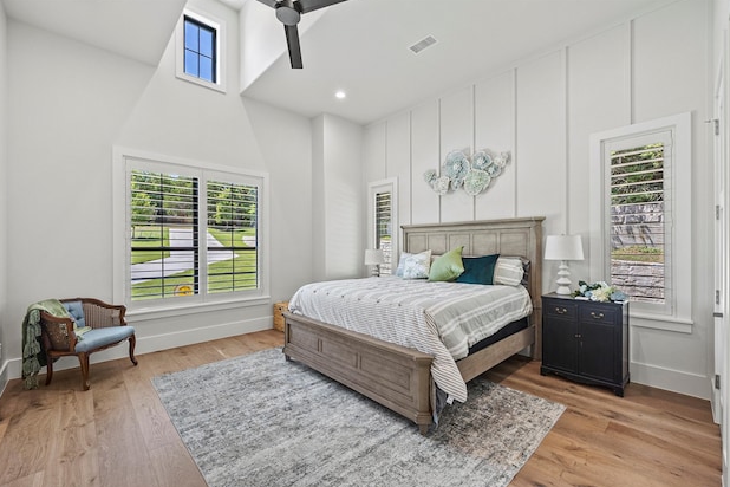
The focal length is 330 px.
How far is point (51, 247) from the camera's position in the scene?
3.44m

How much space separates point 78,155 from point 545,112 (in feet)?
16.6

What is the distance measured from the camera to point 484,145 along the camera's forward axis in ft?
13.8

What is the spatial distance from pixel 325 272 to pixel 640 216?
157 inches

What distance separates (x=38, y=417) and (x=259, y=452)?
5.89 feet

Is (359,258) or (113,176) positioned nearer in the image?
(113,176)

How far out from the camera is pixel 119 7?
3.15 metres

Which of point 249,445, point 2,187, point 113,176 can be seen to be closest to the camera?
point 249,445

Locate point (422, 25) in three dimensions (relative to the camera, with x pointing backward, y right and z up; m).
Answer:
(-3.23, 0.56, 2.11)

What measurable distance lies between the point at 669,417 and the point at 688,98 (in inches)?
102

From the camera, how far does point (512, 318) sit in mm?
3187

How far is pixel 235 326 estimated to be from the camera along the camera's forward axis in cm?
468

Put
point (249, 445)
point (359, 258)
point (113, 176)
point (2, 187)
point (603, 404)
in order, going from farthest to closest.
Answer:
point (359, 258) → point (113, 176) → point (2, 187) → point (603, 404) → point (249, 445)

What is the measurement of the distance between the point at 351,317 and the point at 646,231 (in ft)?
9.12

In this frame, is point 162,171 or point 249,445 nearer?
point 249,445

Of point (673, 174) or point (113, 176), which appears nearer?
point (673, 174)

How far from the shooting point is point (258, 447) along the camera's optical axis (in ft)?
6.80

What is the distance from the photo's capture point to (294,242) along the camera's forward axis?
17.6 feet

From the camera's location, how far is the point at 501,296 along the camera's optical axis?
314 centimetres

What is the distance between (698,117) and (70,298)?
6145mm

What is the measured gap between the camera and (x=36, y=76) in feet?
11.1

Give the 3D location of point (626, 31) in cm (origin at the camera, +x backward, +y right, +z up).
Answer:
(-314, 247, 200)

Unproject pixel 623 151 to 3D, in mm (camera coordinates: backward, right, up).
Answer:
(-3152, 2455, 869)
